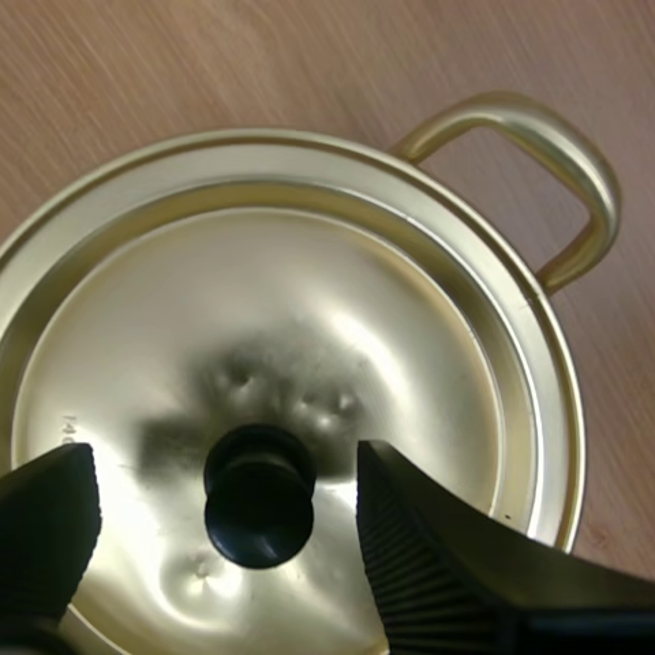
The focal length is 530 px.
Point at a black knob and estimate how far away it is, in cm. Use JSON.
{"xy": [261, 474], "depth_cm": 11.0}
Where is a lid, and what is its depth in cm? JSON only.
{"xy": [284, 280], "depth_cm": 14.2}
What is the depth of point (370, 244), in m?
0.141
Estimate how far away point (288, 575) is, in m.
0.140
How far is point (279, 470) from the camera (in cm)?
11.1
